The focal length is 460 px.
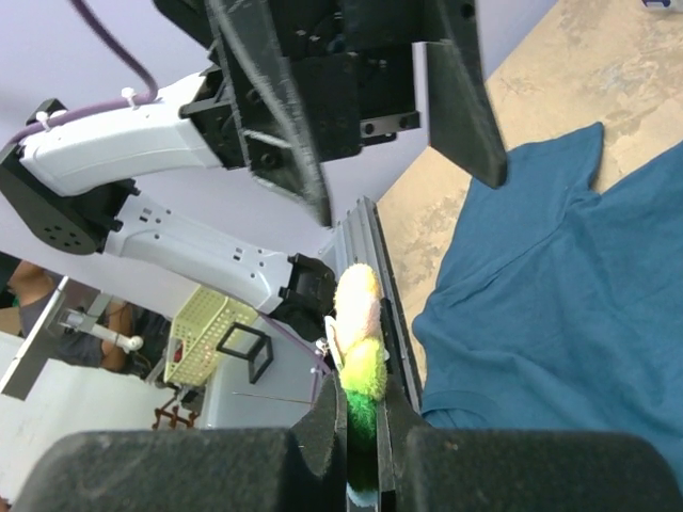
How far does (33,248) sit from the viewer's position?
41.87 inches

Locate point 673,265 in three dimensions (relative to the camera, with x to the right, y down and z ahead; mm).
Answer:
(252, 7, 333)

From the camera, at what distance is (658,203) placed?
1.178 feet

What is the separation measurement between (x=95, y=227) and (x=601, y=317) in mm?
471

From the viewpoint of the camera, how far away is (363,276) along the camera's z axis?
0.134m

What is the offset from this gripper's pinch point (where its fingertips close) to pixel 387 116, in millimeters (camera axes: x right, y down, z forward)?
(18, -113, 105)

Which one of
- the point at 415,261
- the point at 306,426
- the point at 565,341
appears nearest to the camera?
the point at 306,426

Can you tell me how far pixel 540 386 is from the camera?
36.0cm

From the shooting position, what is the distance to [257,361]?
0.899 m

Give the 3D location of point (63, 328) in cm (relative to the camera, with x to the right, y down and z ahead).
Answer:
(-76.2, 19.9, 131.1)

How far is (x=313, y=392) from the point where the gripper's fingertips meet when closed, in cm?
56.5

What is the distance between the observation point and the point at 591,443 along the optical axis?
0.106 ft

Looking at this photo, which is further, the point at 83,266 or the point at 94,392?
the point at 94,392

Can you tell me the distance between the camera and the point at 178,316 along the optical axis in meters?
1.232

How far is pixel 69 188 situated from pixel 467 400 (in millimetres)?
418

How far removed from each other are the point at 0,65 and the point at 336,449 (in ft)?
2.751

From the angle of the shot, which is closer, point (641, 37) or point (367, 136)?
point (367, 136)

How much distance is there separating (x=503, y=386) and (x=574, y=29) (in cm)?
46.2

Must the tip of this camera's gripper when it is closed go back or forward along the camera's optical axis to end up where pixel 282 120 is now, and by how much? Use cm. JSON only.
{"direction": "forward", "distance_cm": 3.7}

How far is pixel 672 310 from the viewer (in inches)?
12.51

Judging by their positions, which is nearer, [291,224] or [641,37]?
[641,37]

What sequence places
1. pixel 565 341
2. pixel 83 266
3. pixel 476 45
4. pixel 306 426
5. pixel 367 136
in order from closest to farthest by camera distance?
pixel 306 426, pixel 476 45, pixel 367 136, pixel 565 341, pixel 83 266

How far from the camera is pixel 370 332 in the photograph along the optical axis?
0.392 ft

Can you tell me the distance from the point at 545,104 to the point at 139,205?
48.4 centimetres

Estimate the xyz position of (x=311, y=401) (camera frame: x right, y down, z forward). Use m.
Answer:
(-0.044, 0.214, 0.680)

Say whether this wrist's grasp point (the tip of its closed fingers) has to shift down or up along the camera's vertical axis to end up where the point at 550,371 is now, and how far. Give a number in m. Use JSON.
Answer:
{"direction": "down", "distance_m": 0.060}

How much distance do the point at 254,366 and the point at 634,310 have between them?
70.5 centimetres
